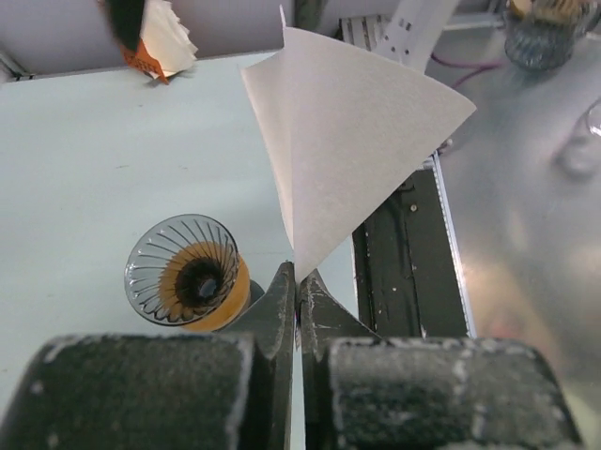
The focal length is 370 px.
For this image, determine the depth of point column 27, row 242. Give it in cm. 60.8 cm
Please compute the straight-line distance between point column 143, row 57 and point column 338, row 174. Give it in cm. 74.1 cm
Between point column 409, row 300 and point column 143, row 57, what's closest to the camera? point column 409, row 300
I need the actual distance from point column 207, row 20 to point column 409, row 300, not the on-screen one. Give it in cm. 65.0 cm
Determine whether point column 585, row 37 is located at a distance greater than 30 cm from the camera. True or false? true
